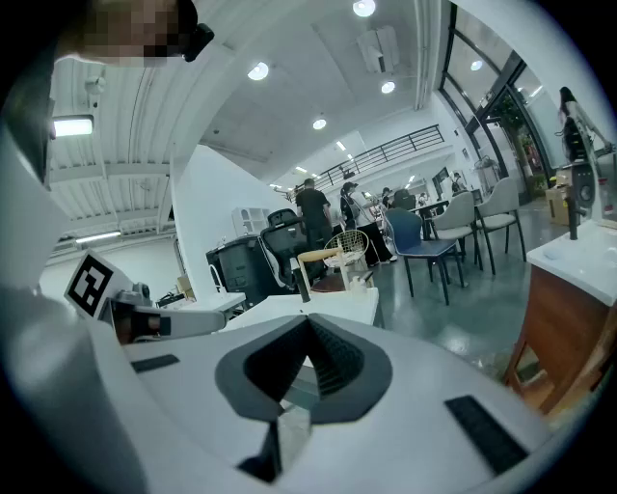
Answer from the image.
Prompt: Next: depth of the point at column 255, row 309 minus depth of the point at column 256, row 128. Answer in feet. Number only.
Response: -12.9

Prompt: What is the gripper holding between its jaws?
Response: Nothing

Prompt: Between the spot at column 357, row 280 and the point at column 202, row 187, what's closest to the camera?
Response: spot at column 357, row 280

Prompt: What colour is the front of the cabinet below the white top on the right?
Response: Reddish brown

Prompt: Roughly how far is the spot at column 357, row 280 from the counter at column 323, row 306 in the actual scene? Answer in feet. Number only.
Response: 0.6

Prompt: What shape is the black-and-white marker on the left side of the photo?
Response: Square

